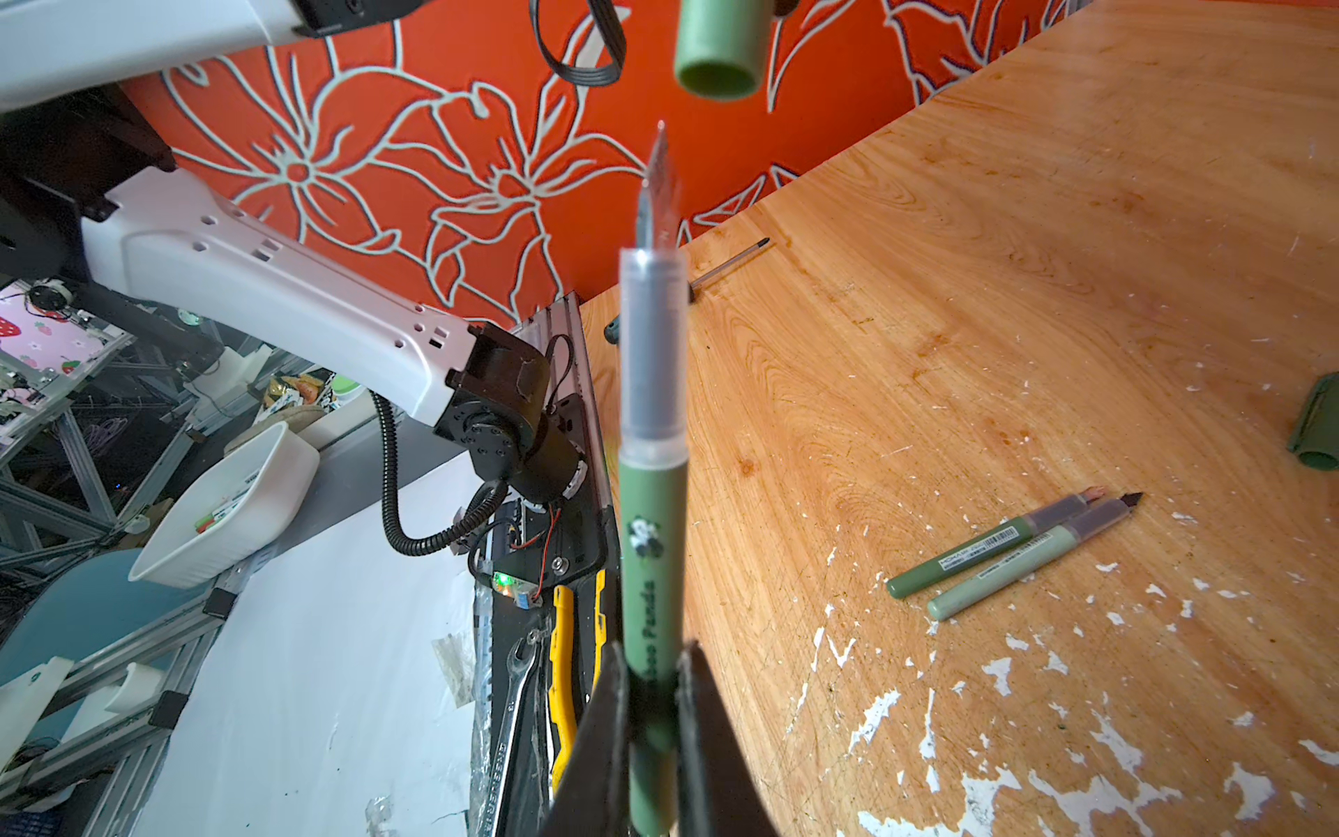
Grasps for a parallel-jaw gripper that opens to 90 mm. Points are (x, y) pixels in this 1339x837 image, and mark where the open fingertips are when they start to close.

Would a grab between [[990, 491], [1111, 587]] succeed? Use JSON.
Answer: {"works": true}

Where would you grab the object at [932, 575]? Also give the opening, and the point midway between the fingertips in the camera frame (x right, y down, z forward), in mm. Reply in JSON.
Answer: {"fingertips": [[965, 512], [1046, 611]], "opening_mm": 59, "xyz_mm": [192, 77, 258]}

